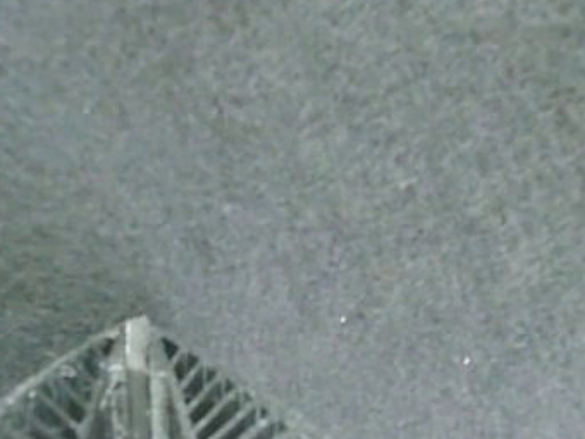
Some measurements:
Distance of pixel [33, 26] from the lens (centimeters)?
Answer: 11.1 cm
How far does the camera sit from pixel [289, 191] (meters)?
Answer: 0.119 m
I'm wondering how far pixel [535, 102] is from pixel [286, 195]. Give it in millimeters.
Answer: 40 mm
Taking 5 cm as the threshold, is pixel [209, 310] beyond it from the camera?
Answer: yes
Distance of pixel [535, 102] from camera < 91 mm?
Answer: no
